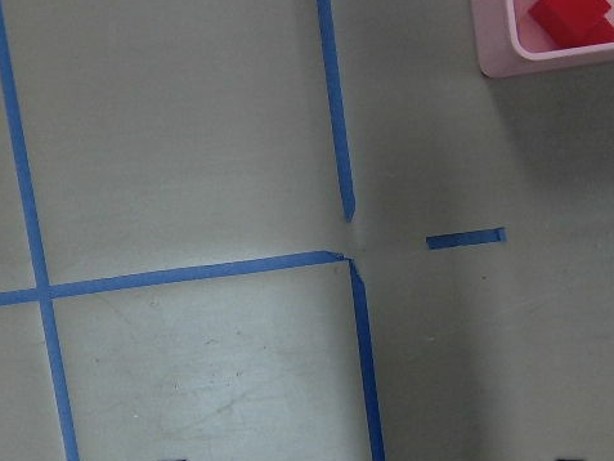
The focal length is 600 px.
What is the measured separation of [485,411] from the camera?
460 millimetres

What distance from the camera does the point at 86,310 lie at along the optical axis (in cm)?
46.6

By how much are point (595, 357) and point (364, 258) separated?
197 millimetres

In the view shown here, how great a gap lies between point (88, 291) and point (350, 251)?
0.671 feet

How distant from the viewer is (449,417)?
0.46 metres

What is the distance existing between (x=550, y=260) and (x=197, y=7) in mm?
326

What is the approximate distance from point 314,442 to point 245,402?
0.209 feet

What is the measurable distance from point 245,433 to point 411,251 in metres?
0.19

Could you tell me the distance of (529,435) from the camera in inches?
18.12

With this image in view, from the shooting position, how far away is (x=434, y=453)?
0.46 m

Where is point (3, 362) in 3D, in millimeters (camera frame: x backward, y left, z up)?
(-470, 237, -103)

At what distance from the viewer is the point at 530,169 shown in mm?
448

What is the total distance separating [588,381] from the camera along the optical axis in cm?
45.6

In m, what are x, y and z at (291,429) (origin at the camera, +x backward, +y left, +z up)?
(-0.466, 0.012, -0.157)

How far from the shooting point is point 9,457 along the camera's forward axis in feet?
1.56

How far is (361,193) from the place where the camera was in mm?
454

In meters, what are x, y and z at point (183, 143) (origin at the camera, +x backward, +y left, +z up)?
(-0.456, 0.093, 0.065)

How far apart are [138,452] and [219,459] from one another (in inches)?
2.53
